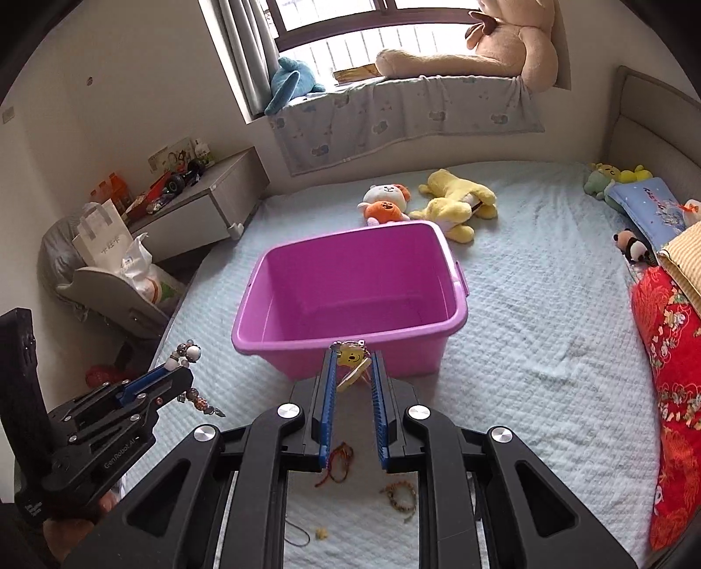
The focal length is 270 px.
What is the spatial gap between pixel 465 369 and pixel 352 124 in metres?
0.98

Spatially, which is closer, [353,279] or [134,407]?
[134,407]

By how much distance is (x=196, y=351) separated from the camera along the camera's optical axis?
0.18 metres

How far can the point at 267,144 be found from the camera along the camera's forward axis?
3.270 feet

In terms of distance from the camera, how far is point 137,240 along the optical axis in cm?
68.6

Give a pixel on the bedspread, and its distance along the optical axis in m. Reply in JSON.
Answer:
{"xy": [547, 350], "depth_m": 0.437}

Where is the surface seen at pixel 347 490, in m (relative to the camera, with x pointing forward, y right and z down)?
(0.371, -0.008, 0.323)

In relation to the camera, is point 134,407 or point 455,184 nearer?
point 134,407

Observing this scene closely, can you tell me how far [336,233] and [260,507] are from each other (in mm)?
502

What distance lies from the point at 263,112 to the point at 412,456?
1333 millimetres

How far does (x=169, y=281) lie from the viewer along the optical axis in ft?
2.88

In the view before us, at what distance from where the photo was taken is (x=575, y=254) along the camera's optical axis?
56.1cm

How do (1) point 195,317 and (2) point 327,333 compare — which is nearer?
(2) point 327,333

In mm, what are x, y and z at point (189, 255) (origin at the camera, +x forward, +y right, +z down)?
(1028, -716, -193)

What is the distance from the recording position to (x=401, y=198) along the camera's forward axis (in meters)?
0.79

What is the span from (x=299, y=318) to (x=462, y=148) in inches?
37.87

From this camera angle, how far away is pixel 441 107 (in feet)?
2.74

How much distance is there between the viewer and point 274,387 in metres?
0.54
